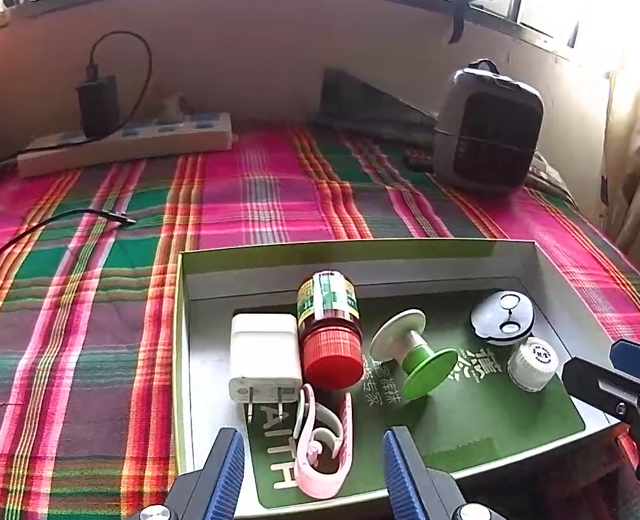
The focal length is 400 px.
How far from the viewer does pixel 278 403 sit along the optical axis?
0.583 feet

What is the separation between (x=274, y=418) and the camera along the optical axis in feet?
0.560

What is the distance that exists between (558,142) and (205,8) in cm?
59.9

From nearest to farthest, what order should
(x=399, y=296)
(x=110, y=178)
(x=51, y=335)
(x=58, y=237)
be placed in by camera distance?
(x=51, y=335)
(x=399, y=296)
(x=58, y=237)
(x=110, y=178)

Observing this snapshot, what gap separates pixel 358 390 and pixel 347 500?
0.081 metres

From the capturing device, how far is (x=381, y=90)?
0.495 metres

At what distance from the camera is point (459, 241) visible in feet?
0.827

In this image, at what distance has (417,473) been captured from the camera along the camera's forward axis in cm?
8.3

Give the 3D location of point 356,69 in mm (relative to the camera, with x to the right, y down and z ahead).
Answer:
(50, -266, 510)

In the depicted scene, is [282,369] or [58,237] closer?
[282,369]

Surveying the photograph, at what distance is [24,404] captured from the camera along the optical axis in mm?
156

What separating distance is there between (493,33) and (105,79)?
53.0cm

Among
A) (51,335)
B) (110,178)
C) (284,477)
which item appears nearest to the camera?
(284,477)

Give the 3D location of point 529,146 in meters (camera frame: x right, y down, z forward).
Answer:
(0.228, -0.134, 0.390)

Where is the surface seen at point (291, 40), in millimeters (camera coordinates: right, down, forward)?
(-35, -293, 475)

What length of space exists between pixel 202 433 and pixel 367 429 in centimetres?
7.6

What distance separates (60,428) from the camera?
150 mm

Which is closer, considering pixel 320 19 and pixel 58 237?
pixel 58 237

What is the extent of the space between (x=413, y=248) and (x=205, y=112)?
1.258 ft

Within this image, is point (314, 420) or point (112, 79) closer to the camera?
point (314, 420)

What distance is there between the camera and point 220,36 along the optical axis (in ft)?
1.486

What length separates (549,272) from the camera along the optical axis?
25.0cm
